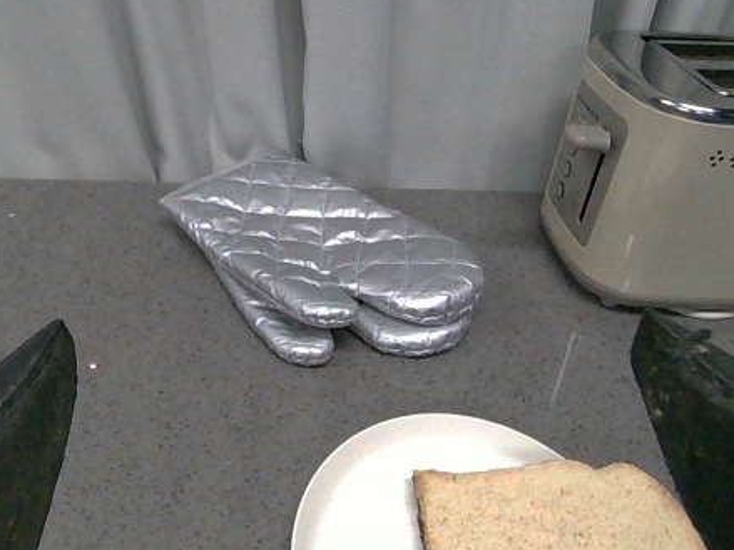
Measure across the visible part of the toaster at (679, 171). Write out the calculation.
Physical size ≈ 23.1 cm
Edge pixels: (679, 34), (679, 311)
Size in the image = 311 - 34 = 277 px
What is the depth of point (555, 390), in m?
0.469
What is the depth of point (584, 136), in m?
0.506
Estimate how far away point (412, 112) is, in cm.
65.1
